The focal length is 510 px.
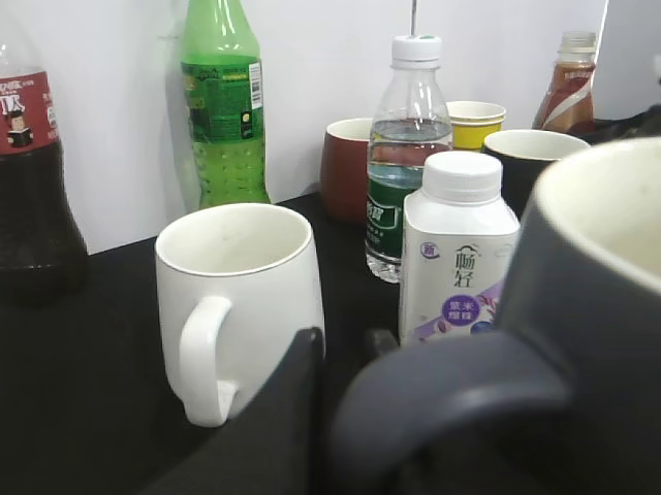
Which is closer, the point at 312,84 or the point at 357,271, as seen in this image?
the point at 357,271

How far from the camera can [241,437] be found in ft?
0.229

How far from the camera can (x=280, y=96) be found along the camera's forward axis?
0.480 meters

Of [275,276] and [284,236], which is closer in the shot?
[275,276]

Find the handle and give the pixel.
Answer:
[454, 392]

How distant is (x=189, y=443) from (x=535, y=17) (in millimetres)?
672

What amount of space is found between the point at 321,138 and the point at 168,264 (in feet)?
1.039

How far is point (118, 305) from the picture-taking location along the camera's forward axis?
13.69 inches

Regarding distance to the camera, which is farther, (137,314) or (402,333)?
(137,314)

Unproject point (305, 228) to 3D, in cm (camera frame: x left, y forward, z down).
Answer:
(1.4, 26.7, -0.1)

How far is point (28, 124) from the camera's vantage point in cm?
31.4

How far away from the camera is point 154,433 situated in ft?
0.818

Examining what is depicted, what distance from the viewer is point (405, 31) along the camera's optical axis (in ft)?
1.806

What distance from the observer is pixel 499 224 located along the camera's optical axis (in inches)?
9.85

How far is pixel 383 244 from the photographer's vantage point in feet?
1.183

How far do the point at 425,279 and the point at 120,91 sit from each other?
11.27 inches

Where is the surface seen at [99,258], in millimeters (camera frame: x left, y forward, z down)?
(186, 411, 23)

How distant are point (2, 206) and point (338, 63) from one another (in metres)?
0.320
